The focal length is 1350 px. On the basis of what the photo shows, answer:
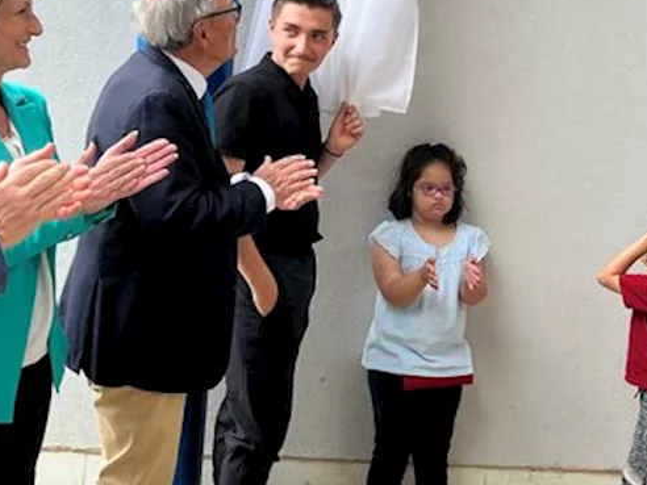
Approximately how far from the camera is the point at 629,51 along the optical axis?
13.6 ft

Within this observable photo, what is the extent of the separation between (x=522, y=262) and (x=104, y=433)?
1.71 meters

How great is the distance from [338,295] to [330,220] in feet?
0.76

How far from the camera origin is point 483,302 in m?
4.17

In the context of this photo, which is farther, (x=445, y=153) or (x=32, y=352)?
(x=445, y=153)

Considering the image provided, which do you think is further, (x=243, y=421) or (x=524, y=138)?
(x=524, y=138)

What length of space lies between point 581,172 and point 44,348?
209 cm

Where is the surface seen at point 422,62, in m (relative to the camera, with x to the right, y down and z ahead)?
(0.30, -0.55, 4.13)

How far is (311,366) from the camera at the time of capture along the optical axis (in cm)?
417

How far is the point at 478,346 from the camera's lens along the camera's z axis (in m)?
4.17

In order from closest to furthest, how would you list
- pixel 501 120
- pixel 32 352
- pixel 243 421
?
pixel 32 352, pixel 243 421, pixel 501 120

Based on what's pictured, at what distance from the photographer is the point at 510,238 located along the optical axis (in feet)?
13.7

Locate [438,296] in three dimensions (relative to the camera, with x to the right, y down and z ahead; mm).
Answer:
(337, 158, 3920)

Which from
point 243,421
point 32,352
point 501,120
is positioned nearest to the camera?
point 32,352

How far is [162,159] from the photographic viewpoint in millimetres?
2405

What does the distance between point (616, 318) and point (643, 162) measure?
1.64 feet

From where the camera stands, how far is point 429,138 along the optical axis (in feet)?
13.6

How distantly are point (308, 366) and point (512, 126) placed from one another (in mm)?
971

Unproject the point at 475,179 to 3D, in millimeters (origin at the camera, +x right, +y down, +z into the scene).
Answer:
(470, -195, 4154)

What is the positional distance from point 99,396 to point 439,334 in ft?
4.30

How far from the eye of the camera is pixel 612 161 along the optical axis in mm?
4164

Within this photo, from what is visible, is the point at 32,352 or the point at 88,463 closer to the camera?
the point at 32,352

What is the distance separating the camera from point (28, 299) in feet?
8.21
